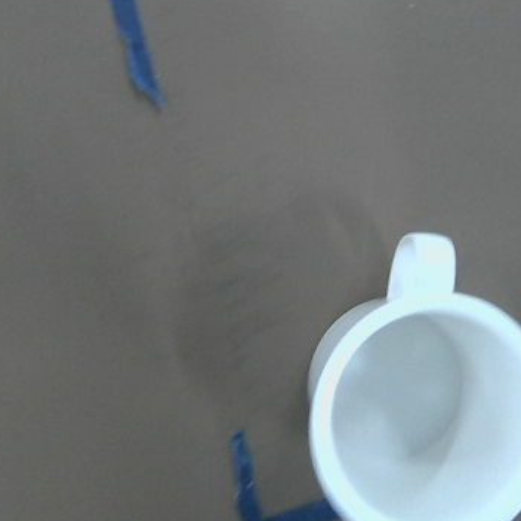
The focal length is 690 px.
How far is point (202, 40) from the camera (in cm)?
27.9
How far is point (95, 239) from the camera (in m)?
0.270
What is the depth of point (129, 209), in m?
0.272
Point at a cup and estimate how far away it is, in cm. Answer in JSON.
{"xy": [432, 398], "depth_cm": 26.6}
